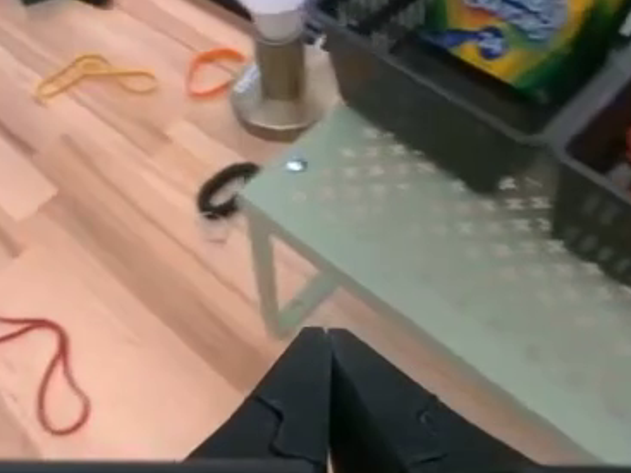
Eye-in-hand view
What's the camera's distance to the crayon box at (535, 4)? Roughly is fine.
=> About 24 cm.
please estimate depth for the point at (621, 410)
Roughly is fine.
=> About 20 cm.
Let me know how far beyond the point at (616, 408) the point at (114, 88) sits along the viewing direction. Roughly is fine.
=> About 31 cm.
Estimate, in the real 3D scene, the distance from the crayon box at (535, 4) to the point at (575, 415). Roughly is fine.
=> About 17 cm.
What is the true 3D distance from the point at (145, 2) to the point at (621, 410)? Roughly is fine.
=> About 56 cm.
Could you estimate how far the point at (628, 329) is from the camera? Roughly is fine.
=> About 21 cm.
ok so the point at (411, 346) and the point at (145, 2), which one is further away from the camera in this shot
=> The point at (145, 2).
